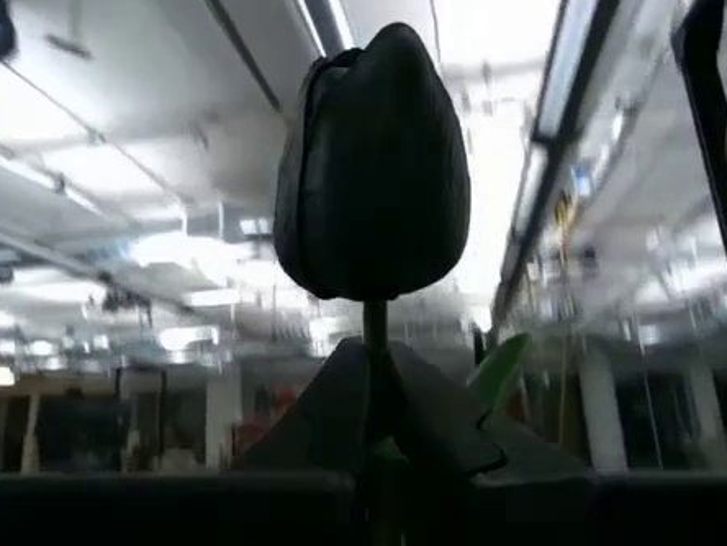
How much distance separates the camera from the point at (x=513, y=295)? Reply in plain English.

The depth is 4.62 meters.

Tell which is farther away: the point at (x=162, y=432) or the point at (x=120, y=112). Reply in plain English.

The point at (x=162, y=432) is further away.

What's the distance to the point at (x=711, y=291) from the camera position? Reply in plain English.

Around 4.31 meters.

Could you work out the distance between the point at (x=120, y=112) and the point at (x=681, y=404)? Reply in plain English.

That's roughly 4.45 meters.

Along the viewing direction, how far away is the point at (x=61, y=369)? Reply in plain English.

4.46 meters.

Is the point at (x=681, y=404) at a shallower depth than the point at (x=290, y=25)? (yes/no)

No.

